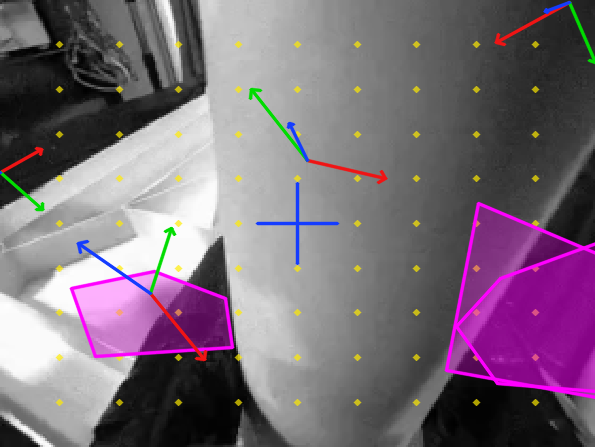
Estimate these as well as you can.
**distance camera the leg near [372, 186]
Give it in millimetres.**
approximately 43 mm

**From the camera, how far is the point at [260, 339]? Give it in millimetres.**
approximately 64 mm

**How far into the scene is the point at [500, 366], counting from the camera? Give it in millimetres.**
approximately 66 mm

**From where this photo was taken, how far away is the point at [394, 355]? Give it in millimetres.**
approximately 57 mm

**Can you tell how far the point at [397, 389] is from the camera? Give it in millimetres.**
approximately 62 mm

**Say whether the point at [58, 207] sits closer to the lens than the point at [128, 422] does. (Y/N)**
N

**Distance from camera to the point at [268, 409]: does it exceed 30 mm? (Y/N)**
Y

